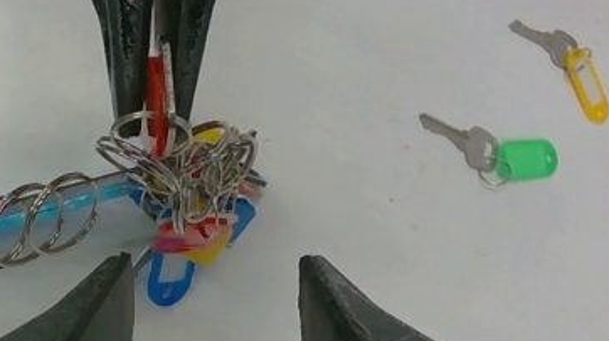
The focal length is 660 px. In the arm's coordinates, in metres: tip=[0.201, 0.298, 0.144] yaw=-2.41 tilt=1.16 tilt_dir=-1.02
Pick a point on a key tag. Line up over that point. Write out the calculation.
Key tag: pixel (582, 73)
Spot straight below the gripper: (93, 304)
Offset right in the image ≈ 0.297 m
Offset up in the image ≈ 0.148 m
Image right, in the arm's axes = (cos(yaw), sin(yaw)) = (cos(-2.41), sin(-2.41)) = (-0.744, -0.668)
Image up, in the arm's axes = (-sin(yaw), cos(yaw)) = (0.668, -0.744)
Move = offset right × image right + offset up × image up = 0.297 × (-0.744, -0.668) + 0.148 × (0.668, -0.744) = (-0.122, -0.309) m
Goal = tip + move = (0.201, 0.298) + (-0.122, -0.309) = (0.079, -0.011) m
Distance to move = √((-0.122)² + (-0.309)²) = 0.332 m
Lined up to begin with (within 0.02 m)? 0.332 ≥ 0.02, so no
